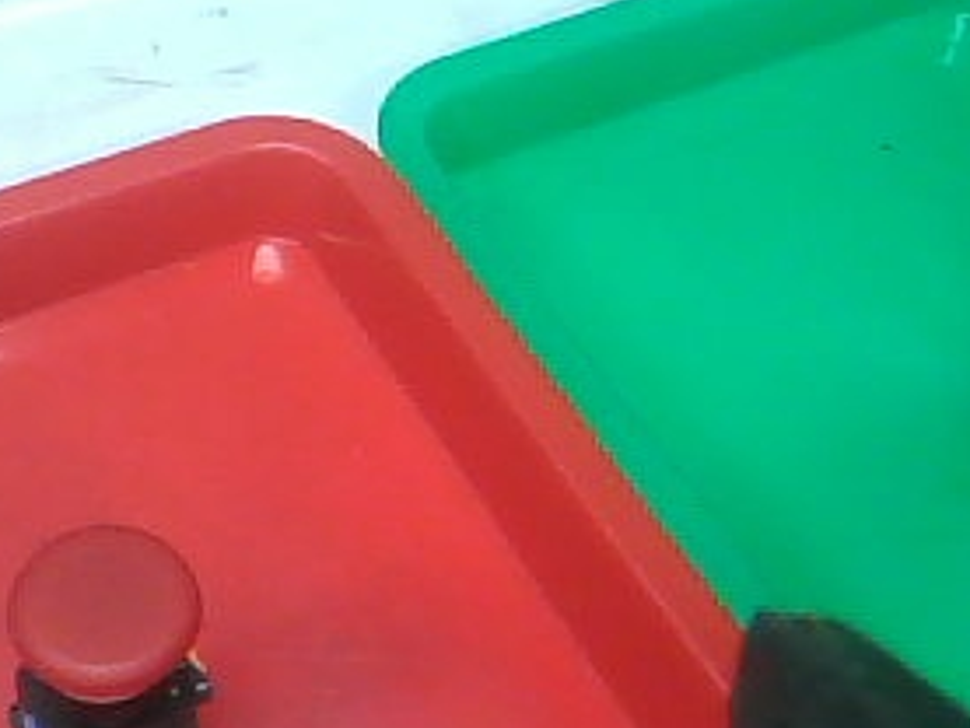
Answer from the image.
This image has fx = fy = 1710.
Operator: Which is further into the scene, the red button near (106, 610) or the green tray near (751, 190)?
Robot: green tray
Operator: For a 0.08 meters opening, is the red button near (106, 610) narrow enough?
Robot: yes
